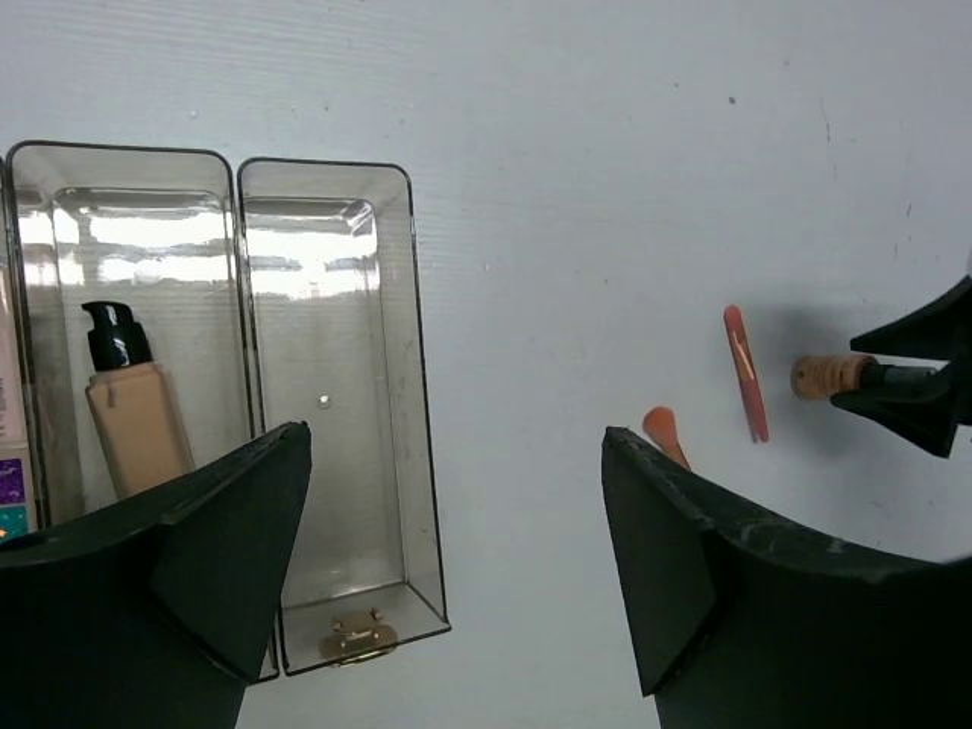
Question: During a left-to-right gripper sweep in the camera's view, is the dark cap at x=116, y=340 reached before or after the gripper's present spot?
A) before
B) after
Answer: A

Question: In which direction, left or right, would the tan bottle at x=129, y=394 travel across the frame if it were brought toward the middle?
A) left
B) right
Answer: B

